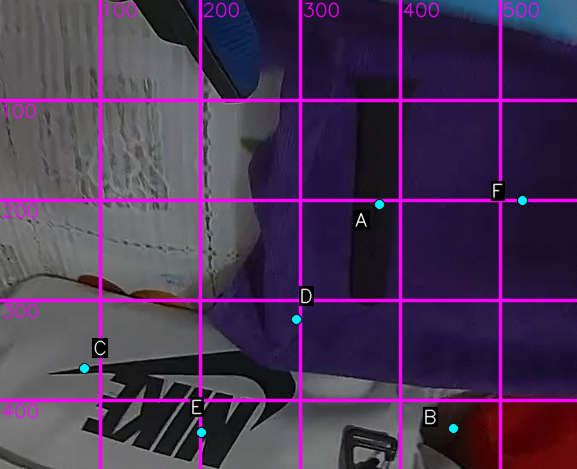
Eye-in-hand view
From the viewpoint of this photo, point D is twenty-nine centimetres away.
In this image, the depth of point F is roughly twenty-five centimetres.
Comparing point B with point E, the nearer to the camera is point E.
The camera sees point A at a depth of twenty-seven centimetres.
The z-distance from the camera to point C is twenty-eight centimetres.
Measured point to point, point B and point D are eighteen centimetres apart.
